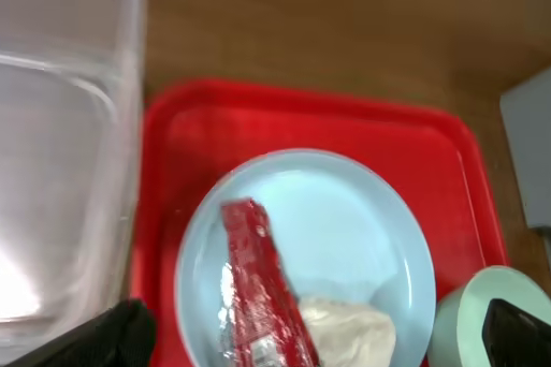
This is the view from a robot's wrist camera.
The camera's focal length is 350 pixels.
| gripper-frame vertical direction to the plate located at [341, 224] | Down. |
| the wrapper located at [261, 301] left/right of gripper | Left. |
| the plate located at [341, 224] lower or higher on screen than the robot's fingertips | Higher. |
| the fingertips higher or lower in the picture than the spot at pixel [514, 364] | Higher. |
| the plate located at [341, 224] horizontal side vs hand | Right. |
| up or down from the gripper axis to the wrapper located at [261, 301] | Down. |
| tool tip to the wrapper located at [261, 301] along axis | 9 centimeters. |
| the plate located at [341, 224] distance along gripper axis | 16 centimeters. |
